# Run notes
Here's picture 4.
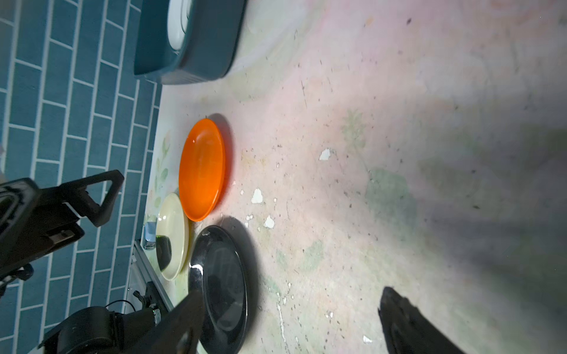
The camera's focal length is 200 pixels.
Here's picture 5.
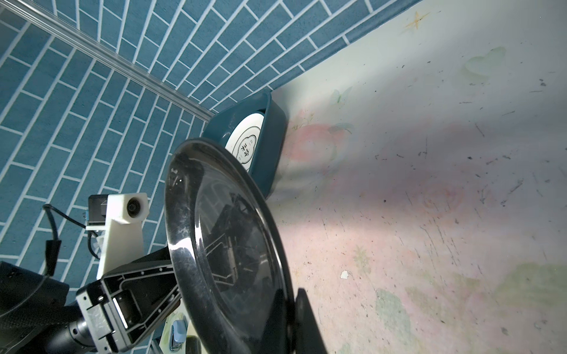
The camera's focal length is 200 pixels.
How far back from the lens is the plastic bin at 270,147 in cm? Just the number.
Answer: 40.9
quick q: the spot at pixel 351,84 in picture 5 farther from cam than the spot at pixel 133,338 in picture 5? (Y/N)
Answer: Y.
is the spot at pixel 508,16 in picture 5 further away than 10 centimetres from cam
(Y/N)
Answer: Y.
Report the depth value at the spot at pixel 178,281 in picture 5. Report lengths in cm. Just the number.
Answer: 17.0
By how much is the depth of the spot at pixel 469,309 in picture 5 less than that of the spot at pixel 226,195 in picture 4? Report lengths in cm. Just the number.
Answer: 10.6
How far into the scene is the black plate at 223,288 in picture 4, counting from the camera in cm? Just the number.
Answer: 26.6
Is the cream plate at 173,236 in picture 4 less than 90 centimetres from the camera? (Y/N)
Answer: Y.
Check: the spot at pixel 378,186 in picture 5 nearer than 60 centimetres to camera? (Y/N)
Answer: Y.
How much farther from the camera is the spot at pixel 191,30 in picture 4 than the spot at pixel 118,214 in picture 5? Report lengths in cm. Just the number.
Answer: 3.7
